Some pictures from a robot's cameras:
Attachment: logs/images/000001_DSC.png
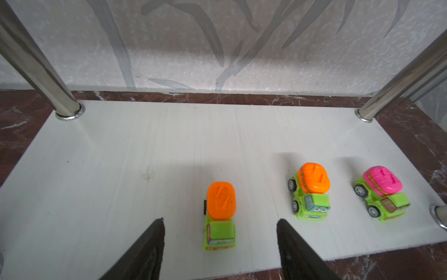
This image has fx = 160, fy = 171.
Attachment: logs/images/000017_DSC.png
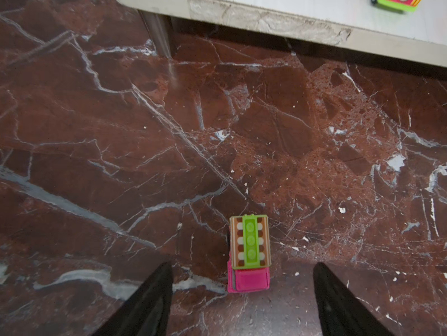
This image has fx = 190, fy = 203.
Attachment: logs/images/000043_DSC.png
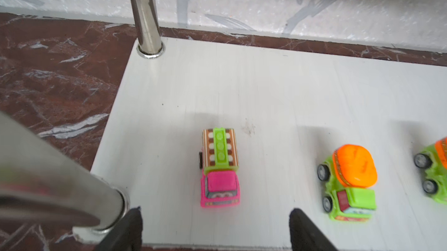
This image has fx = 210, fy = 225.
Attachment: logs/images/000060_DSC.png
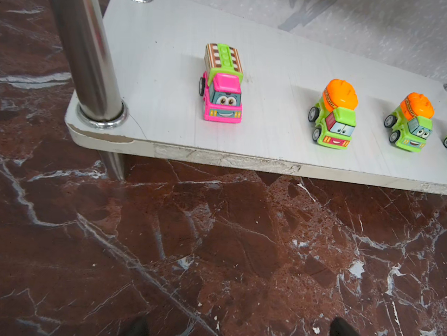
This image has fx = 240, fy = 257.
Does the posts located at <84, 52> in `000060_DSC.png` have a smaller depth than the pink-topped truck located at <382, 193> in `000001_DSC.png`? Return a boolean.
True
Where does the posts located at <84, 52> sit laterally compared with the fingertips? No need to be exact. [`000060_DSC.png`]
78 mm left
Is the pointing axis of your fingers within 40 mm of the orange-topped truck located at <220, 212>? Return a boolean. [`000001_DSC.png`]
True
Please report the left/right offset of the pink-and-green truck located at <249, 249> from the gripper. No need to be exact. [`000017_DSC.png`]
4 mm right
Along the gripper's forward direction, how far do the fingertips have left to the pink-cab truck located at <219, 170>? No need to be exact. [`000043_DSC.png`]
Around 50 mm
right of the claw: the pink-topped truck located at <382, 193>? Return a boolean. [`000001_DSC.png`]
True
